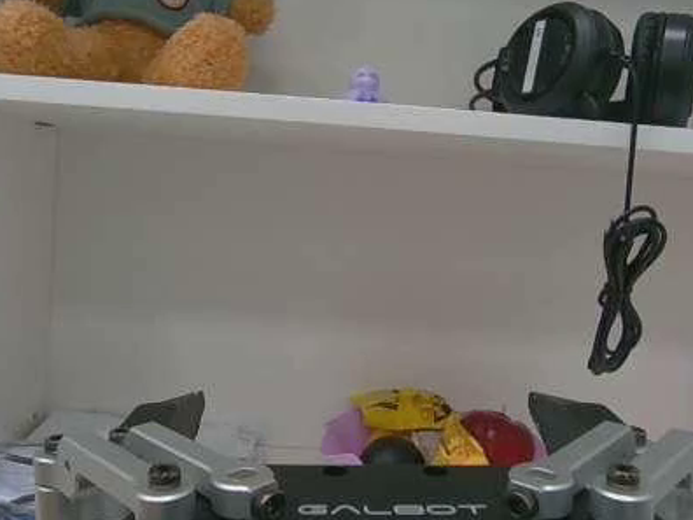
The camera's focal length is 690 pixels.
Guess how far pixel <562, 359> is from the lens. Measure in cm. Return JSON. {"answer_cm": 76.2}
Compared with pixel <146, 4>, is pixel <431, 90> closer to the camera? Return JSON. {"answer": false}
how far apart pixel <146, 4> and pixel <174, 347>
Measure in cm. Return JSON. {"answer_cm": 35.5}
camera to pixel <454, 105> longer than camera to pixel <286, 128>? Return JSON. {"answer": true}
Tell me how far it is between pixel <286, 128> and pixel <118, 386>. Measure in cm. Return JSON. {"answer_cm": 37.1}
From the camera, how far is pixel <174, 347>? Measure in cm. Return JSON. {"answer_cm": 74.4}
